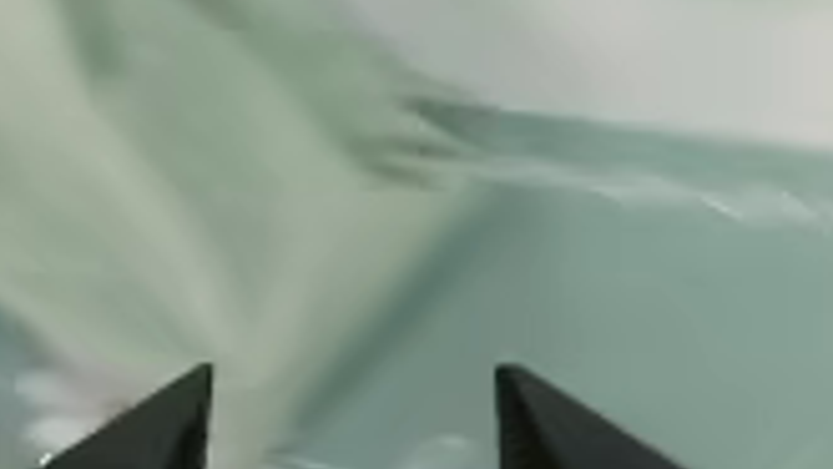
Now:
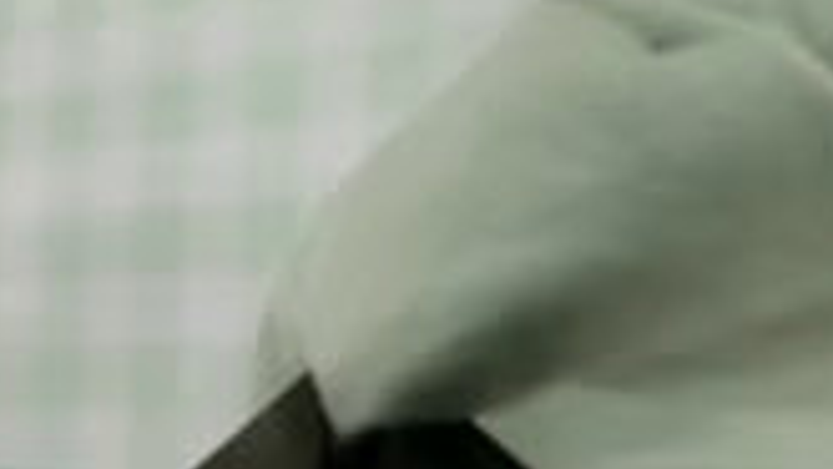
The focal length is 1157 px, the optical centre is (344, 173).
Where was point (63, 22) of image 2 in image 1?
out of view
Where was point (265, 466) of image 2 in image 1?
on the gripper
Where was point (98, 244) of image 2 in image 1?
out of view
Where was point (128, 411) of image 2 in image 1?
out of view
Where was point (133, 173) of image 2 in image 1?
out of view
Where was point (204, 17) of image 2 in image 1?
out of view
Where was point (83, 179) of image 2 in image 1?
out of view
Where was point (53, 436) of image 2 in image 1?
out of view
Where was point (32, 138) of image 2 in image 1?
out of view
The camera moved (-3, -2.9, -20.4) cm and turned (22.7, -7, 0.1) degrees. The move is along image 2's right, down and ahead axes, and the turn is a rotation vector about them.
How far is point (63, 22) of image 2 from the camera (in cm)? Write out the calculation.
Same point in image 1: out of view, so can't triangulate
Depth ~ 75.0 cm
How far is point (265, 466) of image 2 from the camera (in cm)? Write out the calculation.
Same point in image 1: it moves with the camera, so can't triangulate
Depth ~ 15.0 cm
